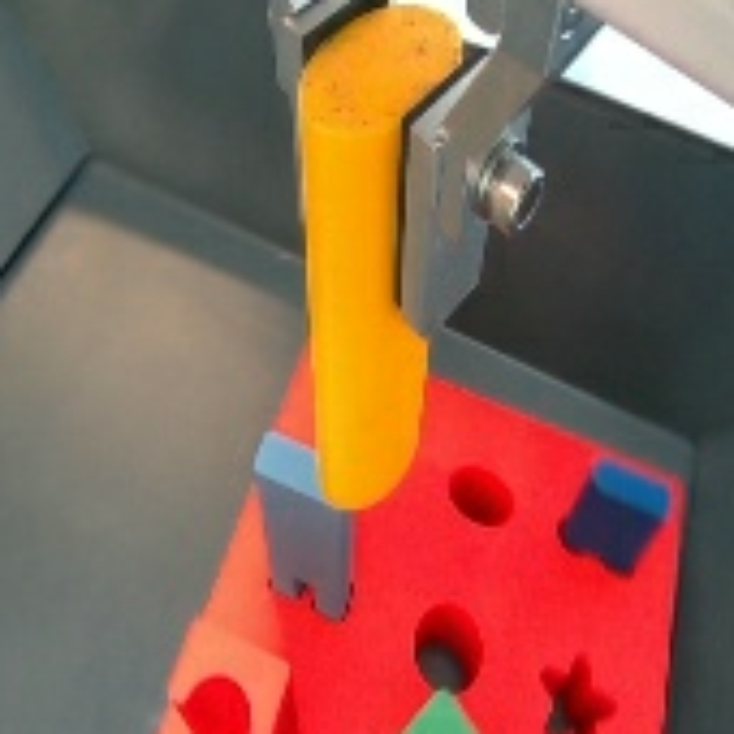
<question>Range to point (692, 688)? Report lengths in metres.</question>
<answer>Maybe 0.373 metres.</answer>
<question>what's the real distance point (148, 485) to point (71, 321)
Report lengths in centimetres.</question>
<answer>roughly 12.2 centimetres</answer>
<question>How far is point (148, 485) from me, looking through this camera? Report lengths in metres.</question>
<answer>About 0.429 metres.</answer>
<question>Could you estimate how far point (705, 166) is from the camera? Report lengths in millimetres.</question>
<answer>The camera is 375 millimetres from point (705, 166).</answer>
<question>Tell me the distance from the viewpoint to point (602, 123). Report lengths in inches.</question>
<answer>I'd say 15.2 inches.</answer>
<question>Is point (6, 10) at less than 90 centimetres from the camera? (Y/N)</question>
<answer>Y</answer>
